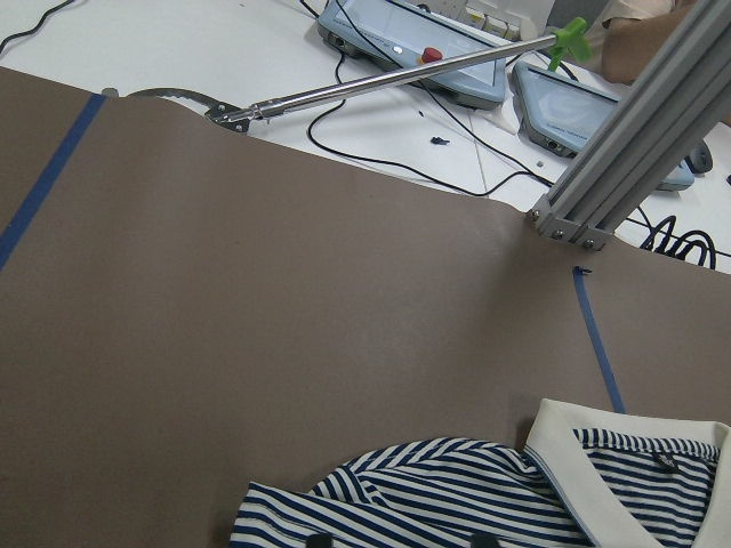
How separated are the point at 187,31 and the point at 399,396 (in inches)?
23.47

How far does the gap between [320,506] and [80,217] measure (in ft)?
0.72

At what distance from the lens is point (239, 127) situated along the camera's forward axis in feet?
1.84

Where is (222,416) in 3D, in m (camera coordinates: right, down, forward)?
(-0.074, 0.071, 0.273)

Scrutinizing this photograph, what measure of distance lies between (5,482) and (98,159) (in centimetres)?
21.4

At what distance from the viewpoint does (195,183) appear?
37.1 centimetres

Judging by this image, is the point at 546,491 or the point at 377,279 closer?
the point at 546,491

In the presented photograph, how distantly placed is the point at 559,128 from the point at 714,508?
0.61 meters

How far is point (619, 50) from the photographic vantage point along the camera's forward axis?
1076 millimetres

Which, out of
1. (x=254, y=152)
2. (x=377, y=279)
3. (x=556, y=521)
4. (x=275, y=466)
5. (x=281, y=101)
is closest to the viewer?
(x=275, y=466)

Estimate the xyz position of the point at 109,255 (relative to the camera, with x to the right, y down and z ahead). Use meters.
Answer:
(-0.150, -0.013, 0.311)

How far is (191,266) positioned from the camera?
1.068 ft

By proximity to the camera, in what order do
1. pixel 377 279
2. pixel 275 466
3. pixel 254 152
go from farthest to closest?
pixel 254 152 > pixel 377 279 > pixel 275 466

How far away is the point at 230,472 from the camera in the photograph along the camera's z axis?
25.7 cm

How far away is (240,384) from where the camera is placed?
288mm

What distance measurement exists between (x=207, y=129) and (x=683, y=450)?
40.9 centimetres

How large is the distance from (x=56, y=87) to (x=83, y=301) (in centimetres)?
19.5

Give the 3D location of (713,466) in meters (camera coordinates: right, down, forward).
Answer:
(0.235, 0.128, 0.358)

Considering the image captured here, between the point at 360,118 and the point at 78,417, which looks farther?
the point at 360,118

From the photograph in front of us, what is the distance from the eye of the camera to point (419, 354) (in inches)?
13.41

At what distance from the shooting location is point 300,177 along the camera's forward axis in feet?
1.35

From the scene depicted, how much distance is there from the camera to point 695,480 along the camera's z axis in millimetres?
345
